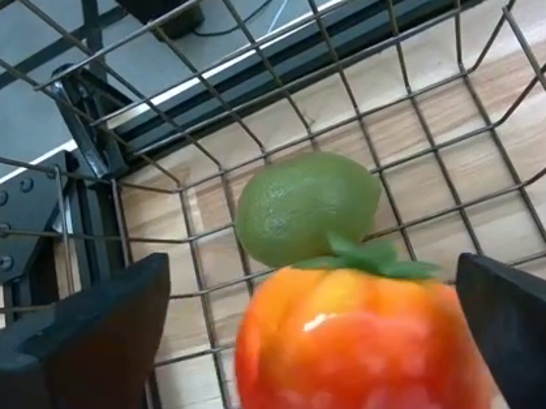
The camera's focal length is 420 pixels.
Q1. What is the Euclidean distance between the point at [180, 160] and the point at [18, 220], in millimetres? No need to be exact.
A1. 95 millimeters

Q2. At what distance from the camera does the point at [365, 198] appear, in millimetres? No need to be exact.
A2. 163 millimeters

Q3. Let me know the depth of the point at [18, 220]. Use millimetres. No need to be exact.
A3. 232 millimeters

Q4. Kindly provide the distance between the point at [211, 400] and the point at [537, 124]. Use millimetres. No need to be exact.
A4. 188 millimeters

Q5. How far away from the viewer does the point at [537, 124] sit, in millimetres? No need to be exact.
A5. 173 millimeters

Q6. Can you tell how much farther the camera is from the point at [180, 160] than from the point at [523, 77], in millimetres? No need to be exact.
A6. 53 millimeters

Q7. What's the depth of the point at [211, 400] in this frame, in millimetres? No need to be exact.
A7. 198 millimeters

